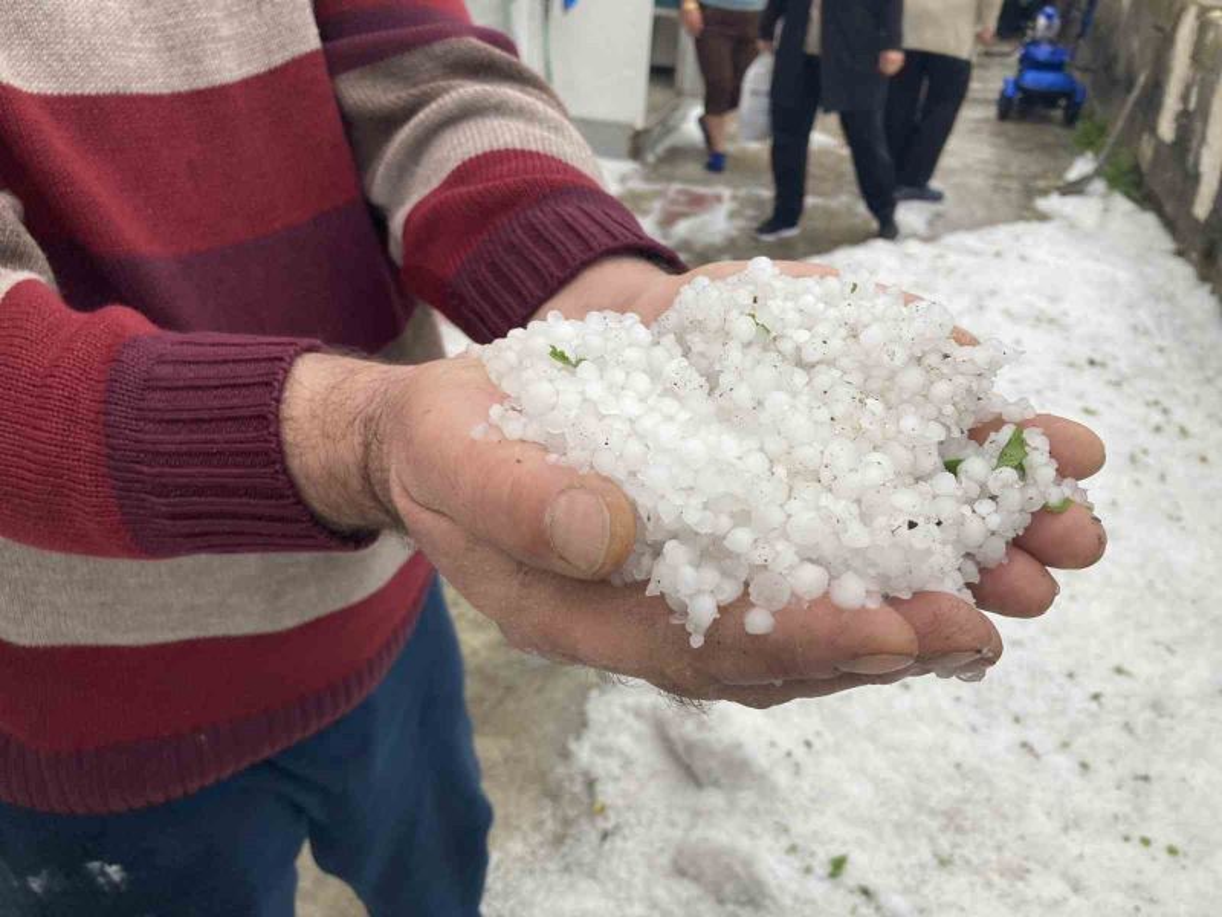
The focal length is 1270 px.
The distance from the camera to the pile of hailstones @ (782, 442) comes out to 13 inches.
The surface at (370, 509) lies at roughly 12 inches from the camera.
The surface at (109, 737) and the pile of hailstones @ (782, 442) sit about 8 inches from each other.
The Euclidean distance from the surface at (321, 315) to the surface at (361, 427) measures 4 inches.
